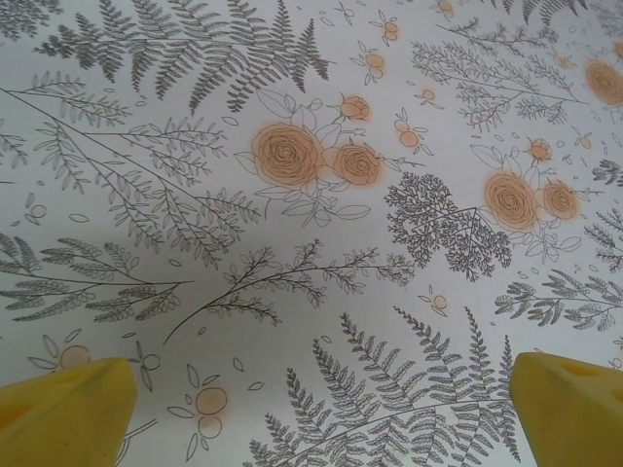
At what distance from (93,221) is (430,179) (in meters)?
0.18

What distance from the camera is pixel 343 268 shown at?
7.69 inches

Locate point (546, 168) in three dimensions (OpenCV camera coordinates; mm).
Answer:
(161, -45, 261)

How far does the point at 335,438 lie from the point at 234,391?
50mm

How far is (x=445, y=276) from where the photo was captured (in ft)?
0.69

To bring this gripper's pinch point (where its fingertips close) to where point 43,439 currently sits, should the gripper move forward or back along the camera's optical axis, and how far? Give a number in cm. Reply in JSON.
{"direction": "back", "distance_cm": 2.9}

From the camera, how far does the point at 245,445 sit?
15.8 cm

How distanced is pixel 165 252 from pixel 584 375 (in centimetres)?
16.0

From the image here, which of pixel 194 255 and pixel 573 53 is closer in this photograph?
pixel 194 255

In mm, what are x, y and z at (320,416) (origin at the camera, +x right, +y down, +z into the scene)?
(3, 82, 169)

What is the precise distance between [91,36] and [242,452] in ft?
0.73

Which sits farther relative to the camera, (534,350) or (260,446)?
(534,350)

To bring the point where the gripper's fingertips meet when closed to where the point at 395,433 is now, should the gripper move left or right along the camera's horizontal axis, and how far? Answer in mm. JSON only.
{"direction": "right", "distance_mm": 36}

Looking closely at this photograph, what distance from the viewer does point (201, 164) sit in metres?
0.20

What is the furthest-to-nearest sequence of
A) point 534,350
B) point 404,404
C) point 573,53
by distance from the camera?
point 573,53 → point 534,350 → point 404,404

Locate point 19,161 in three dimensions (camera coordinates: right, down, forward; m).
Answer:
(-0.135, -0.034, 0.172)

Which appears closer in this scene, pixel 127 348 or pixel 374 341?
pixel 127 348

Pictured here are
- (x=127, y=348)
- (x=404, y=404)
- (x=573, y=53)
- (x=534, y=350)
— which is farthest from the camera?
(x=573, y=53)

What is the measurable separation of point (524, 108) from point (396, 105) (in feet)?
0.35

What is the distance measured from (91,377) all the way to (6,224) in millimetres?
125

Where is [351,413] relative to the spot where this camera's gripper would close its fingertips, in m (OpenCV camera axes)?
(0.015, 0.048, 0.079)

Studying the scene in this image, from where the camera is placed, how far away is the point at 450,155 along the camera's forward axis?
0.24 meters

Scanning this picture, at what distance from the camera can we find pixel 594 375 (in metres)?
0.08

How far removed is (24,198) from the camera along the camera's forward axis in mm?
167

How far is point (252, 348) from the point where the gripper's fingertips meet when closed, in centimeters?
8.5

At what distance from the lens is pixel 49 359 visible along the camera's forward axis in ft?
0.49

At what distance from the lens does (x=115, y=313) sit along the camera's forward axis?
162 millimetres
